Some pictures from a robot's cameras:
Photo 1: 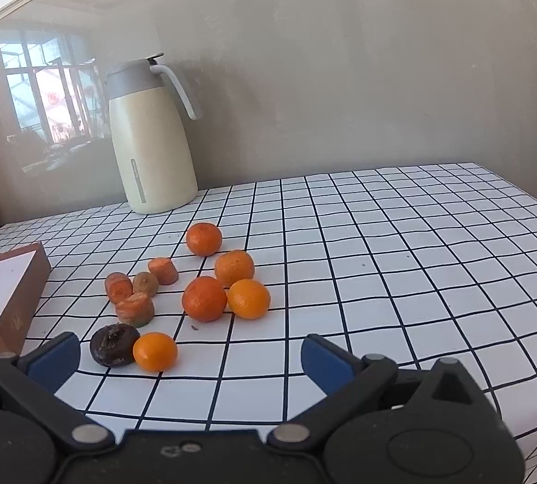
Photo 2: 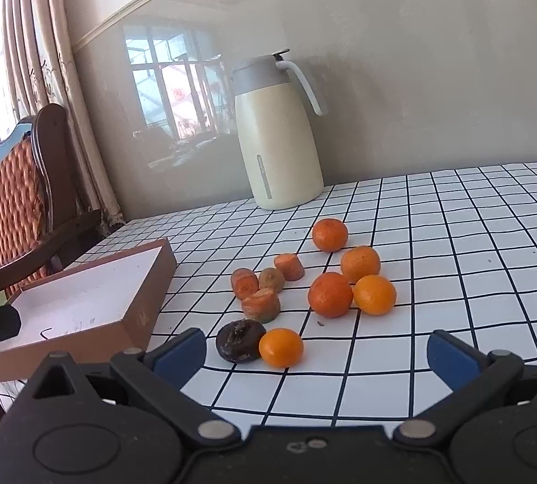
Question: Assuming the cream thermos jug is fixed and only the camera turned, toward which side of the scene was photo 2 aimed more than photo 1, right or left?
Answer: left

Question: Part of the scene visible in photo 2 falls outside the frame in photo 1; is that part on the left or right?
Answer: left

